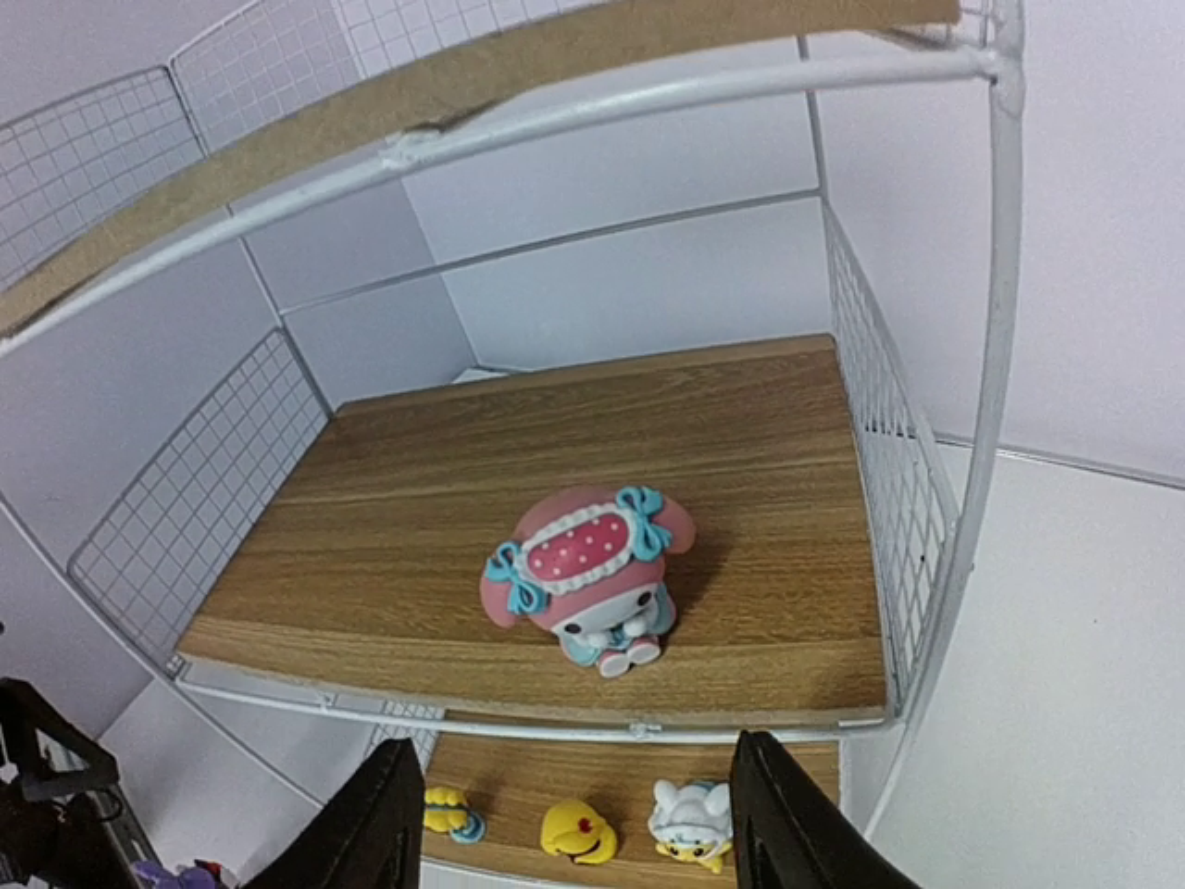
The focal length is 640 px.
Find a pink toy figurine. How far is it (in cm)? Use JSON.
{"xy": [582, 565], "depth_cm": 14.9}
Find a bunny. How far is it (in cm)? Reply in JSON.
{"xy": [689, 823], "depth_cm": 29.0}
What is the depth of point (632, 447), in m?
0.261
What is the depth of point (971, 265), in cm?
45.7
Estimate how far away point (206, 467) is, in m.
0.640
